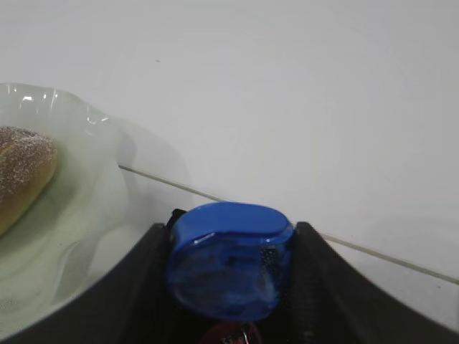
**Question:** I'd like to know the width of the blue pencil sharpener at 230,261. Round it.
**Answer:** 4 cm

